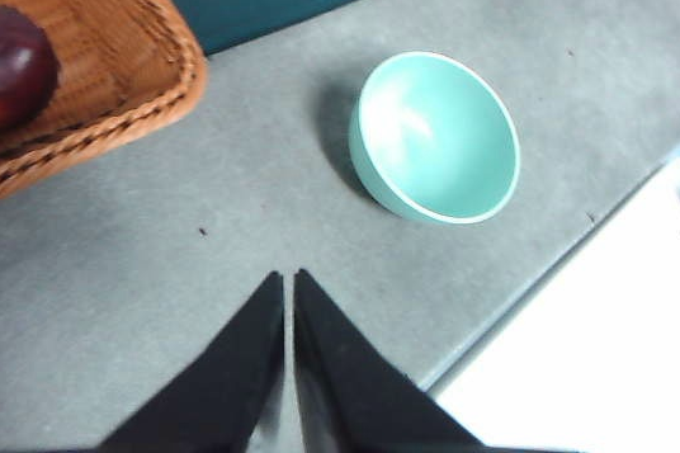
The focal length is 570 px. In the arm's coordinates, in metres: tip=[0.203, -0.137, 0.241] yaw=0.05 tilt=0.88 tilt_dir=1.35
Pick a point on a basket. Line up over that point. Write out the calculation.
Basket: at (88, 72)
Where the gripper would land: (167, 386)
Offset right in the image ≈ -0.067 m
Offset up in the image ≈ 0.175 m
Image right, in the arm's axes = (cos(yaw), sin(yaw)) = (cos(0.05), sin(0.05)) = (0.999, 0.050)
Image up, in the arm's axes = (-sin(yaw), cos(yaw)) = (-0.050, 0.999)
Move = offset right * image right + offset up * image up = -0.067 * (0.999, 0.050) + 0.175 * (-0.050, 0.999) = (-0.076, 0.171) m
Target = tip + move = (0.203, -0.137) + (-0.076, 0.171) = (0.127, 0.034) m
Length of the move = sqrt((-0.076)^2 + 0.171^2) = 0.187 m
Lined up before moving (within 0.02 m)? 0.187 >= 0.02, so no
